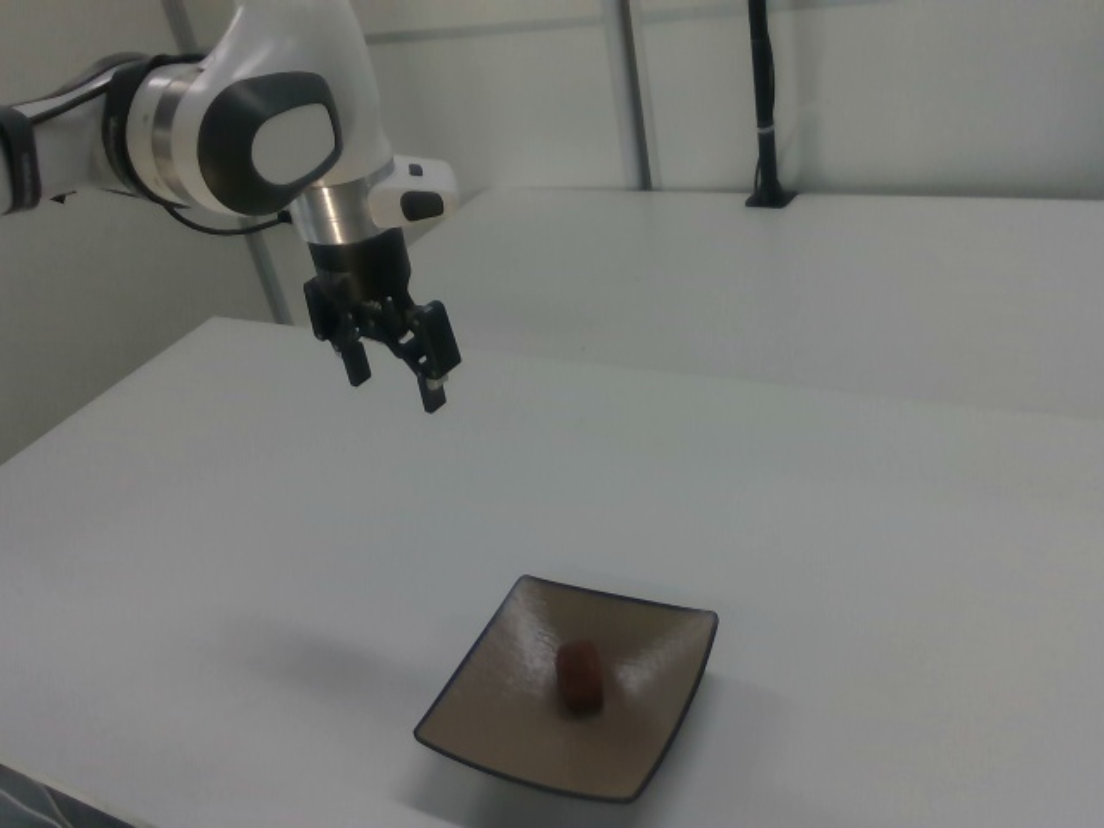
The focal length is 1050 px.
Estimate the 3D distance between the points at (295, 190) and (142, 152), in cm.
10.1
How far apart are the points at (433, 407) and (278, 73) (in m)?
0.31
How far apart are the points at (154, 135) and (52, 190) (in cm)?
8.0
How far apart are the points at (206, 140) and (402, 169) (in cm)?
17.6
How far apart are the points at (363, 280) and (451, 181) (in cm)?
10.3
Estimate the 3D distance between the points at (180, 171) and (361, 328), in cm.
23.5
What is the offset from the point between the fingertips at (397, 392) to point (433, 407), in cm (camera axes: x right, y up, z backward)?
3.6, -1.4, 3.1
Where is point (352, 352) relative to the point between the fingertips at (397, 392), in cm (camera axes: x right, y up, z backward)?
-4.1, 3.5, -0.4
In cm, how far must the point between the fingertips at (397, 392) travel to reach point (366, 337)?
6.4
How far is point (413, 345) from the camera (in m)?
0.87
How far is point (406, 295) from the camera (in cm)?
85.0
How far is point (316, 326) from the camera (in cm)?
92.4
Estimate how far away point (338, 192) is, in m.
0.77
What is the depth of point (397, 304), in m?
0.84
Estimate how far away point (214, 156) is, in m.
0.67
